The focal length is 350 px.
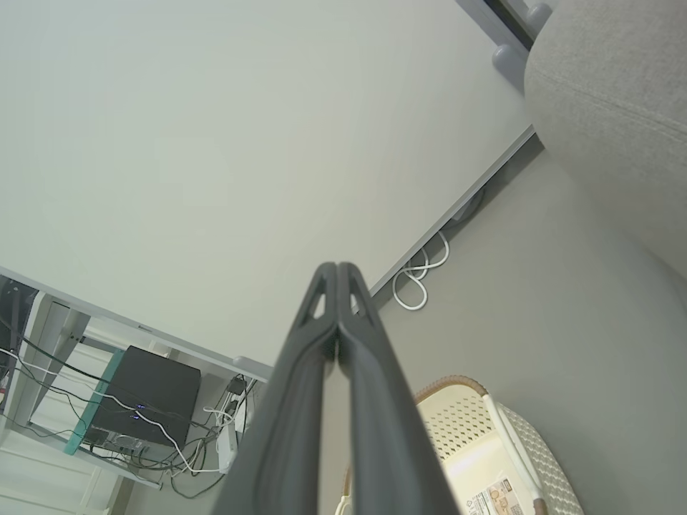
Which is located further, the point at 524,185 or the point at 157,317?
the point at 157,317

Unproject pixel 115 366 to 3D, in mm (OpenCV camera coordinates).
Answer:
(-1179, 565, 1778)

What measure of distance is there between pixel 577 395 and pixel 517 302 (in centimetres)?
18.4

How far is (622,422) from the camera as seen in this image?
1.384 feet

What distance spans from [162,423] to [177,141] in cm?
162.9

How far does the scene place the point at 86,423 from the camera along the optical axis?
150.2 cm

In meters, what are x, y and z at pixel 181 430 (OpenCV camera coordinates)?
(-0.822, 0.881, 1.752)

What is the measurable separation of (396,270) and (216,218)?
432 millimetres

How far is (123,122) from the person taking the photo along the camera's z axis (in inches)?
23.86

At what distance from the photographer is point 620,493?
0.391 meters

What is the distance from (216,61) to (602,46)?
0.539 metres

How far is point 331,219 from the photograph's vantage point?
2.503 ft

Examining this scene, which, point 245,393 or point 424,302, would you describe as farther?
point 245,393

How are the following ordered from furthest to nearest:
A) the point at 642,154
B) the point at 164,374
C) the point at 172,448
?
the point at 164,374 → the point at 172,448 → the point at 642,154

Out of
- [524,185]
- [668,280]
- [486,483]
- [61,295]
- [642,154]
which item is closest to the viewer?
[642,154]

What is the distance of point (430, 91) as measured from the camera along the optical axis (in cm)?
63.2

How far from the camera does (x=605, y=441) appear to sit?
0.427 meters

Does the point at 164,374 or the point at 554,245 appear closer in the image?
the point at 554,245

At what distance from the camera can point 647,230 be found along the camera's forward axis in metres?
0.285

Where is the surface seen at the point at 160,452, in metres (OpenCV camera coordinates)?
(-0.910, 0.971, 1.708)

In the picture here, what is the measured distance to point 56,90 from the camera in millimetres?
563

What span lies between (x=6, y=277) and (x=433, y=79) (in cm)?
105.8

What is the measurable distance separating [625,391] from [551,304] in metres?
0.166
